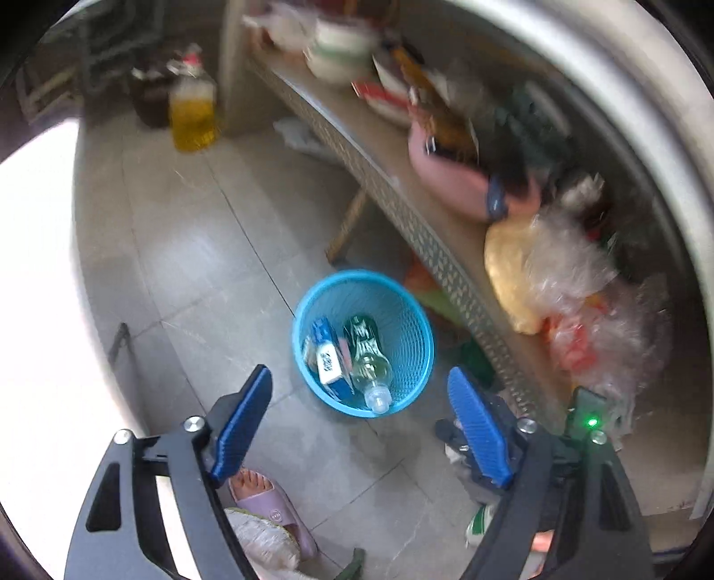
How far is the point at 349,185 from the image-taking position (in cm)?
85.0

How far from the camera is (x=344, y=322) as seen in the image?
1.756ft

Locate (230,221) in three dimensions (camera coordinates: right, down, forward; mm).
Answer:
(-342, -212, 664)

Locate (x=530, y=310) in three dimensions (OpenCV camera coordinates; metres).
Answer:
(0.246, 0.015, 0.333)

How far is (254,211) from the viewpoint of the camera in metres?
0.70

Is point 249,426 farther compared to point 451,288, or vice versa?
point 451,288

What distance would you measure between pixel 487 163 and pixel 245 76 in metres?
0.77

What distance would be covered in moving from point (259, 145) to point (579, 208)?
966 millimetres

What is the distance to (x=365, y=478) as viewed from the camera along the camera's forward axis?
53.3cm

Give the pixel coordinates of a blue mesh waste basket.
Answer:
[404,312]

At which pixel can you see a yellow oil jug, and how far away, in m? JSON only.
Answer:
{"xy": [192, 116], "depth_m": 0.605}

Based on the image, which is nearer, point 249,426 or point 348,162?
point 249,426

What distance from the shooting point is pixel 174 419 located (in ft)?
1.47

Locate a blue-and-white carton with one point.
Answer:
[328, 359]

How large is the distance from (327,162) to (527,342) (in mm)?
825

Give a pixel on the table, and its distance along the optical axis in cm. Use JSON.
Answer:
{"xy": [402, 201], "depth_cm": 38.6}

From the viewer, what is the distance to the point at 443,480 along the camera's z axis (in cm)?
58.5

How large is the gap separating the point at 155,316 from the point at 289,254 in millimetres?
376

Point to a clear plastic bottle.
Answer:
[368, 362]

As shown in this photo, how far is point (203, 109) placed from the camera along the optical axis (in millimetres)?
607

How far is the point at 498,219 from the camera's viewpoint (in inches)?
10.25

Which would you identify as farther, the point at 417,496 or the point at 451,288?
the point at 417,496
